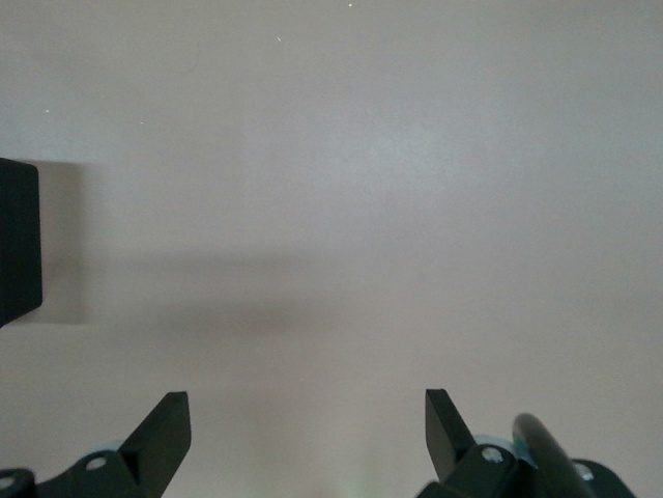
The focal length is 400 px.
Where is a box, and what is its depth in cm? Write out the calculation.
Position in the image: (19, 239)
Edges: (21, 162), (21, 315)
Size in the image = 315 - 162 = 153 px
Physical size ~ 22.0 cm
Distance = focal length * physical size / size in the image = 400 * 22.0 / 153 = 57.5 cm
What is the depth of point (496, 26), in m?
0.58
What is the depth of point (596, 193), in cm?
62.0
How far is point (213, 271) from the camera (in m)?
0.63
